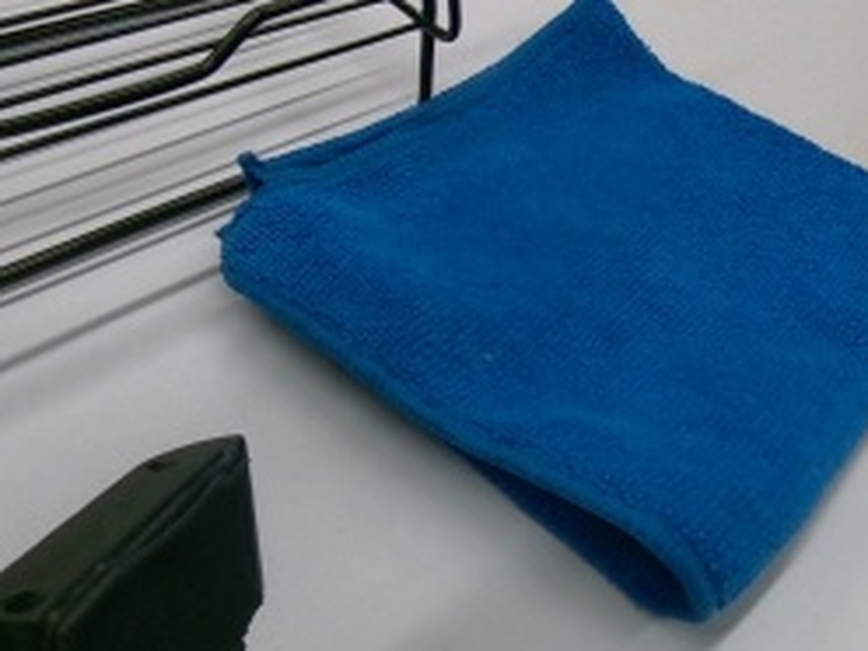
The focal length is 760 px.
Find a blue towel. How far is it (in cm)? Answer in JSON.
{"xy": [624, 285], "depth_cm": 19.4}
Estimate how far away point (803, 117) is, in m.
0.271
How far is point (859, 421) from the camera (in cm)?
17.6
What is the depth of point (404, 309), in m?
0.173
